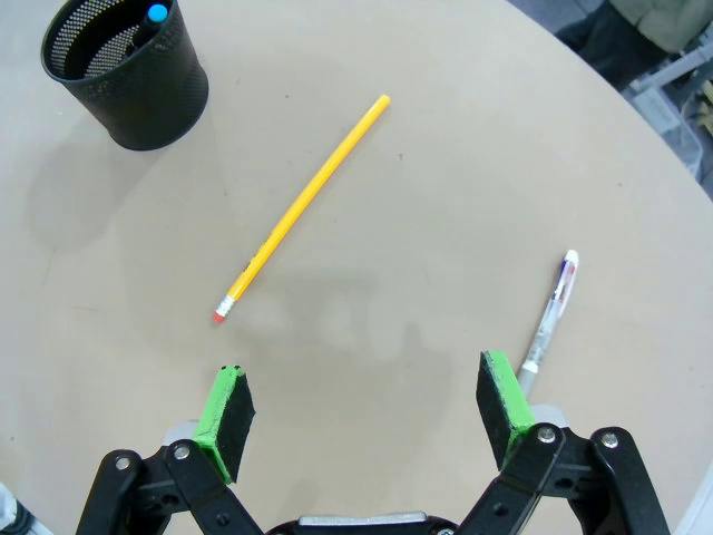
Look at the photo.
Input: Which is the closer of the two, the spot at (121, 33) or the spot at (570, 309)?
Output: The spot at (121, 33).
Input: Measure the straight-line distance from the spot at (682, 203) to the spot at (121, 33). Use mm. No need to be exact. Write numbers in words.
Output: Four hundred ninety-two millimetres.
Input: Give the 3D distance separating the spot at (570, 309) and the spot at (695, 142). Use mm. No need to be exact. Write numbers in words.
Output: One thousand seven hundred eighty-five millimetres.
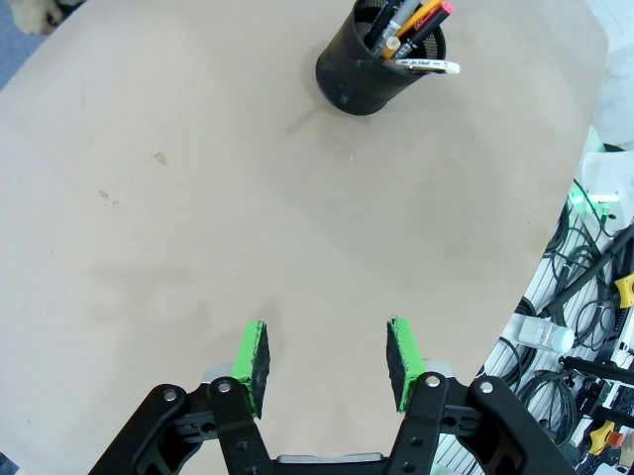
Input: Which is the closer of the two, the spot at (42, 137) or the spot at (253, 456)?
Output: The spot at (253, 456).
Input: Measure the straight-line distance from the spot at (243, 83) to the spot at (42, 137). Use mm. No need to be exact. Write numbers in words.
Output: One hundred ninety-three millimetres.
Input: Give the 3D distance separating the spot at (253, 456) and the spot at (106, 69). Use mm. No need to be exact. Write numbers in words.
Output: Three hundred twenty-eight millimetres.
